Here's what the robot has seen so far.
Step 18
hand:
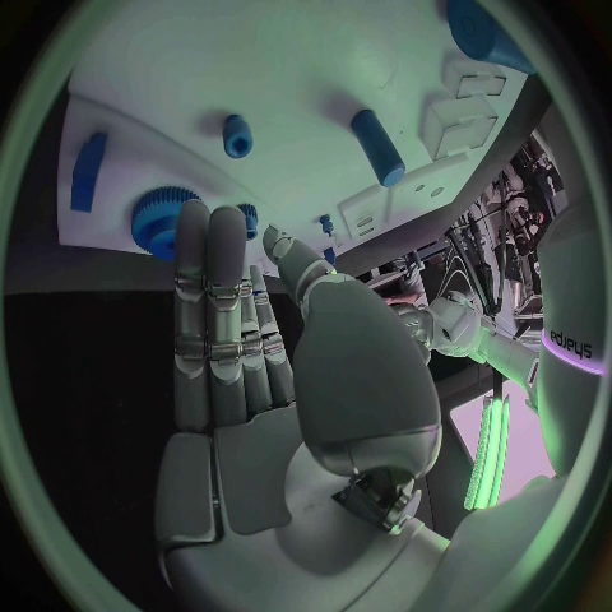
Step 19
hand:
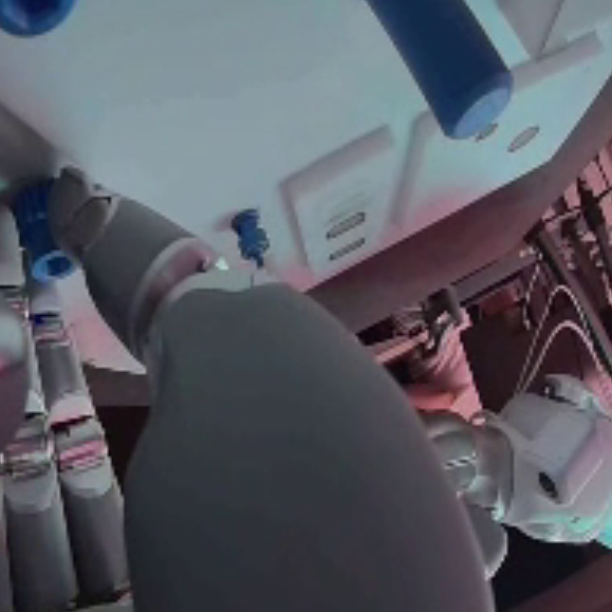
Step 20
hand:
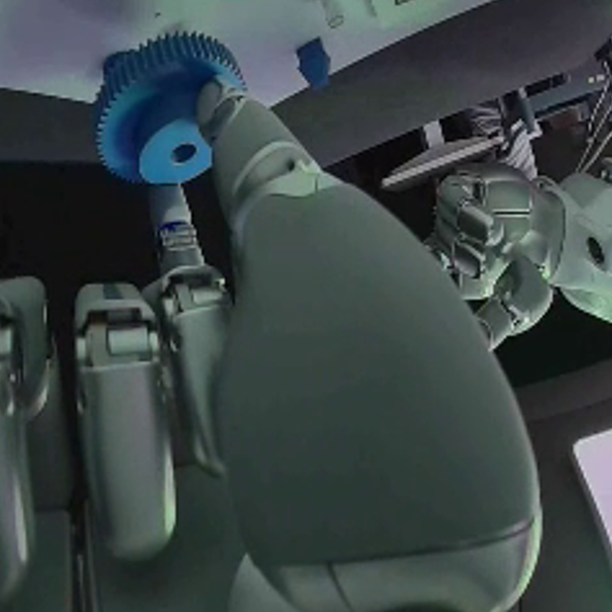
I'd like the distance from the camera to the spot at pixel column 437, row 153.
1462 millimetres.
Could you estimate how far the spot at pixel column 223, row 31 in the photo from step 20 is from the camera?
159 millimetres.
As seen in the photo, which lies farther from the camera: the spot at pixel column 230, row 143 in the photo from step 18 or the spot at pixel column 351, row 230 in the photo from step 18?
The spot at pixel column 351, row 230 in the photo from step 18.
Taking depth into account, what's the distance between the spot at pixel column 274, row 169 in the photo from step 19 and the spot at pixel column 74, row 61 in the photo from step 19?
101 millimetres.
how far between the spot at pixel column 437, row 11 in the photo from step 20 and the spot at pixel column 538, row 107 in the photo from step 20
1205 millimetres.
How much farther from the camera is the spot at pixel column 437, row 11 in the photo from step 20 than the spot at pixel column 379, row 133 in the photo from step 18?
130 millimetres.
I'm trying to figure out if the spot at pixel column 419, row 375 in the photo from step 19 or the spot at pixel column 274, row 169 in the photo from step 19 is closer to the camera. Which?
The spot at pixel column 274, row 169 in the photo from step 19.
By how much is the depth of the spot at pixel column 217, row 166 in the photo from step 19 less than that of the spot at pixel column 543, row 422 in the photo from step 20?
2179 millimetres.
